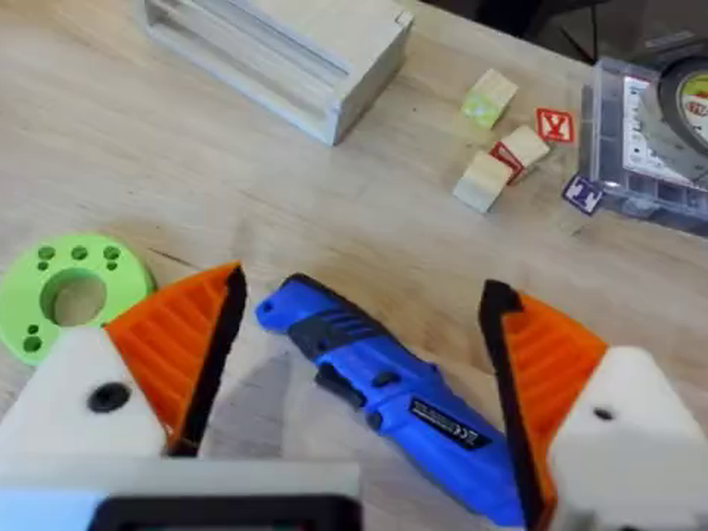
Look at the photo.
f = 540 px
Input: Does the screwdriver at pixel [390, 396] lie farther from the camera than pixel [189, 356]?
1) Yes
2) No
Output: 1
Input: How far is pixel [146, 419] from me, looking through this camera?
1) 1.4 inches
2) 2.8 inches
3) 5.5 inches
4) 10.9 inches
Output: 3
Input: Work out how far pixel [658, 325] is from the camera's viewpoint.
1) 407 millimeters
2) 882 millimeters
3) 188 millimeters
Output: 1
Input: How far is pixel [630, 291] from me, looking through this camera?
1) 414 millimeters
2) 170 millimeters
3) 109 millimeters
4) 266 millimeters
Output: 1
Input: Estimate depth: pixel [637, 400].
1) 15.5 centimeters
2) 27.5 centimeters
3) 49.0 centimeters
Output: 1
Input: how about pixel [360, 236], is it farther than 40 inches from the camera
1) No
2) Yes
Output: 1
